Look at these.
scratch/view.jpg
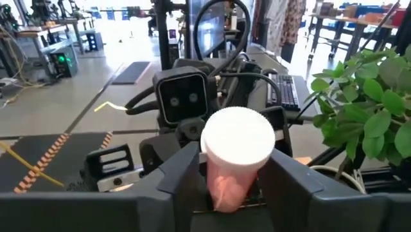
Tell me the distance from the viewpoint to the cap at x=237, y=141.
0.08 metres
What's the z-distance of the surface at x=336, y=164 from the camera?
0.57 metres
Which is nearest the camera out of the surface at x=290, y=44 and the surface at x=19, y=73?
The surface at x=19, y=73
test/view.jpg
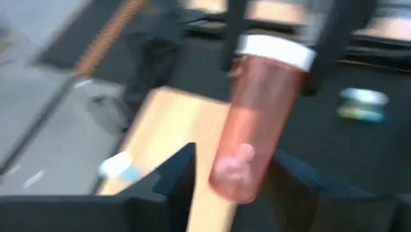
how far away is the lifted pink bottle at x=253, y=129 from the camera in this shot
0.08 metres
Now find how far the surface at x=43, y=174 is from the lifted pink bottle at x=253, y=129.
1.60 metres
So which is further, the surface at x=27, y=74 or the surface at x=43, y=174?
The surface at x=27, y=74
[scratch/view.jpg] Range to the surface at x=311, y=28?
4.93 metres
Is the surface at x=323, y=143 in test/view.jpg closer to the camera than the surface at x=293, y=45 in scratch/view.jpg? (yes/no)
Yes
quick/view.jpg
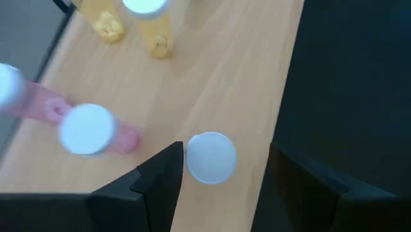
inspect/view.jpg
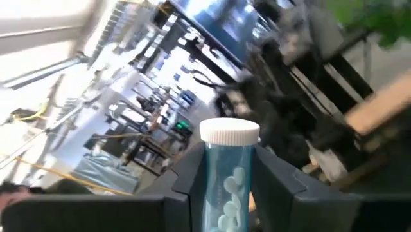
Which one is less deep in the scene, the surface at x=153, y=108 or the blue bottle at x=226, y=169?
The blue bottle at x=226, y=169
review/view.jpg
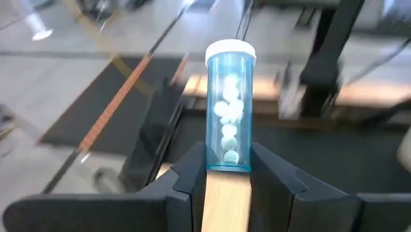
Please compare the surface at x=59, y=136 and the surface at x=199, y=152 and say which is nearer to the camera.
The surface at x=199, y=152
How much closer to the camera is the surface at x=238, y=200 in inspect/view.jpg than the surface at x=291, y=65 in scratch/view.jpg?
4.38 metres
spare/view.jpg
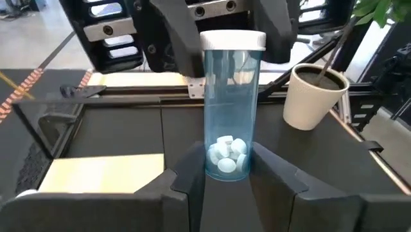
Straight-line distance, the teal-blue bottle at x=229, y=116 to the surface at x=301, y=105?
0.48 metres
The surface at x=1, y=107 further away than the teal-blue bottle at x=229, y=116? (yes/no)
Yes
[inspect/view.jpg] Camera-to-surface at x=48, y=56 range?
3.83 metres
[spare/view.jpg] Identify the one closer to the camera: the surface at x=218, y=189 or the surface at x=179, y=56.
The surface at x=179, y=56
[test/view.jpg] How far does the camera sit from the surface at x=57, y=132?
1.40 metres
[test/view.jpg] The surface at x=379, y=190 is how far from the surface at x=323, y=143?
0.11 metres
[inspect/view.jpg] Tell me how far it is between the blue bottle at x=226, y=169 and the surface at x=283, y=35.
1.23 metres
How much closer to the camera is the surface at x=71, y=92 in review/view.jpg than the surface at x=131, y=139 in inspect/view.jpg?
2.55 metres
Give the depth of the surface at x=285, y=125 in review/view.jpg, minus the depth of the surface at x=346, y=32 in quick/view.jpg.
0.35 metres
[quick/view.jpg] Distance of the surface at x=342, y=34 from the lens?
0.20 metres
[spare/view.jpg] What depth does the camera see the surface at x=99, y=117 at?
0.53 metres
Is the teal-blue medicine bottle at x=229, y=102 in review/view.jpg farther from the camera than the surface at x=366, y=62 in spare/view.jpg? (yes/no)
No
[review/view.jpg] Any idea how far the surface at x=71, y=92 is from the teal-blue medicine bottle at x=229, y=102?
2.72 metres
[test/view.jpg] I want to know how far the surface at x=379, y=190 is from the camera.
0.34 metres
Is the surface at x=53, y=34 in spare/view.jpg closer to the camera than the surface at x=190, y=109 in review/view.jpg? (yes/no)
No
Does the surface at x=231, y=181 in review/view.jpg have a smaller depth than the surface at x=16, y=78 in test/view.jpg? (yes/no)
Yes
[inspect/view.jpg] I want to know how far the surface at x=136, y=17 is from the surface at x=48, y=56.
1.95 metres
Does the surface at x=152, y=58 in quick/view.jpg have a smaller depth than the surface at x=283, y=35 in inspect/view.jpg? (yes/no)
Yes
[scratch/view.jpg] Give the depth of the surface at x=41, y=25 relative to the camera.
4.18 metres
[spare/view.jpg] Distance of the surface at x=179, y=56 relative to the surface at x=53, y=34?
3.92 metres
